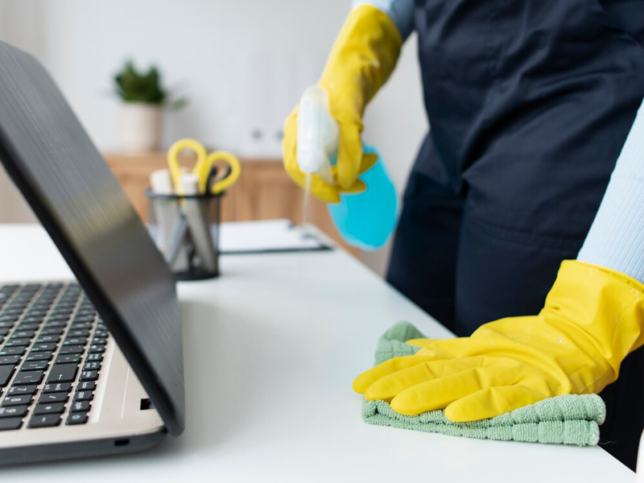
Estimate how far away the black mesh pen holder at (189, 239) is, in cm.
98.6
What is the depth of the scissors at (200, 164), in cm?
104.2
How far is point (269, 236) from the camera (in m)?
1.35
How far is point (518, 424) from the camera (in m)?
0.46
